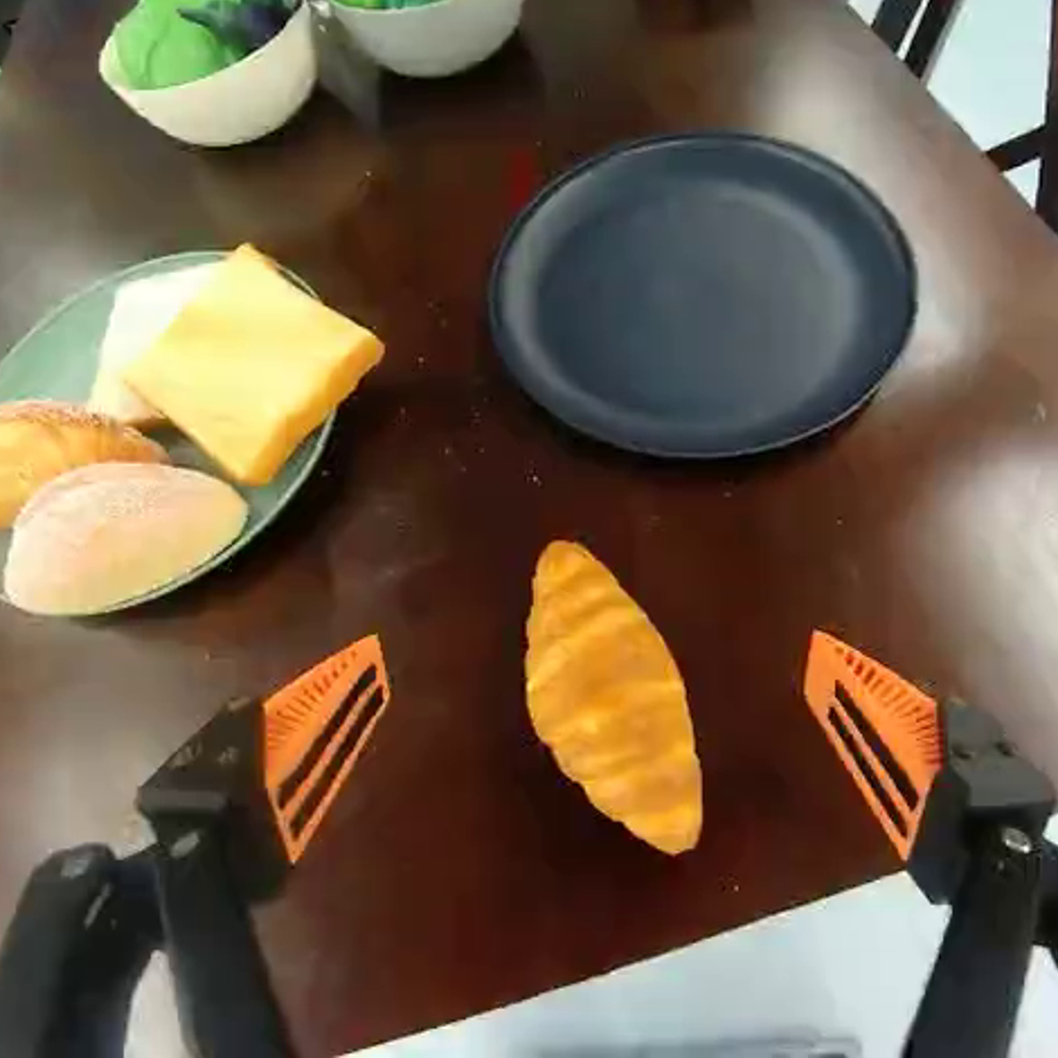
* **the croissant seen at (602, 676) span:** 137 millimeters.
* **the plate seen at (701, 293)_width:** 257 millimeters.
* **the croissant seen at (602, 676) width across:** 65 millimeters.
